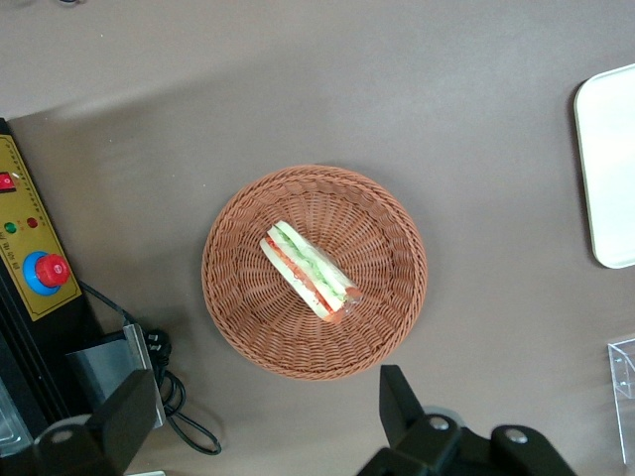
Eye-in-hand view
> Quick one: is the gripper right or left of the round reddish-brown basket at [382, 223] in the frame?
left
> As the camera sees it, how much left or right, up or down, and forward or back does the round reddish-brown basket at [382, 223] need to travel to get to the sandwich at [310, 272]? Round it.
left 10 cm, down 6 cm, back 6 cm
